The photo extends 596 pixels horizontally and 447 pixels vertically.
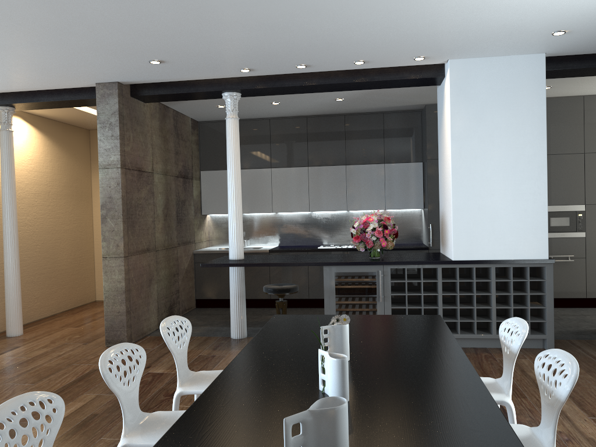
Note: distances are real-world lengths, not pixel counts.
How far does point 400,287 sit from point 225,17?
337cm

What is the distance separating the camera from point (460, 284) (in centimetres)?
567

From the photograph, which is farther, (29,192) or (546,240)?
(29,192)

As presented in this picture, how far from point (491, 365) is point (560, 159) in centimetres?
381

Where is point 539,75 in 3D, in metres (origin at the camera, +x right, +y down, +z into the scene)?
(2.41, -1.48, 5.16)

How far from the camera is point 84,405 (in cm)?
408

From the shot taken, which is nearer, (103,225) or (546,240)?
(546,240)

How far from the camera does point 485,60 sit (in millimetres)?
5229

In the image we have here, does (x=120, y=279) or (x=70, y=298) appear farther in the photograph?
(x=70, y=298)

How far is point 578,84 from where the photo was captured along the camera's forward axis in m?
6.53

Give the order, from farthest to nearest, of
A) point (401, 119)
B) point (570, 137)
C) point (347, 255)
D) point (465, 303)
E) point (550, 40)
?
point (401, 119)
point (570, 137)
point (347, 255)
point (465, 303)
point (550, 40)

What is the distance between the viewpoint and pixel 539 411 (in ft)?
12.2

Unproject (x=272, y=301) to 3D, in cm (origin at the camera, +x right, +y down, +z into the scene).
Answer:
(-39, 120, 795)

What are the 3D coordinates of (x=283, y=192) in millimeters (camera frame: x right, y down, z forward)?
(-238, -490, 8279)

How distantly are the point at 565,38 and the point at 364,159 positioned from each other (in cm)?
372

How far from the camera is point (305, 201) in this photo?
823cm

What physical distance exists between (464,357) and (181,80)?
449 centimetres

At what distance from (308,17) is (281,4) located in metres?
0.32

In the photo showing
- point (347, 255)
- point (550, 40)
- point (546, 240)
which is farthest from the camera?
point (347, 255)

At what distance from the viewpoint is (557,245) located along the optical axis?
732cm

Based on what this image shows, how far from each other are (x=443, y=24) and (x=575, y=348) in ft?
11.5

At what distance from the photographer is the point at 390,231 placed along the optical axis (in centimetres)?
568

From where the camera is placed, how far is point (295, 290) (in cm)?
547
